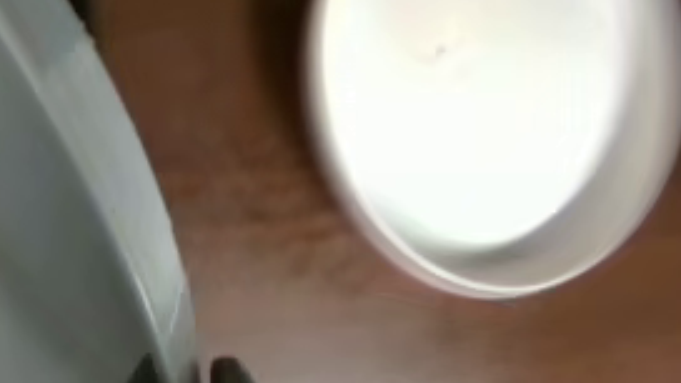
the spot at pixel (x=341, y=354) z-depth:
33.9 cm
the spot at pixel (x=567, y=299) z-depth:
39.9 cm
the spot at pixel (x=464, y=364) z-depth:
36.9 cm
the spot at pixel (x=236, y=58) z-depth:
31.3 cm
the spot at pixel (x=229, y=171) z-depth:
31.2 cm
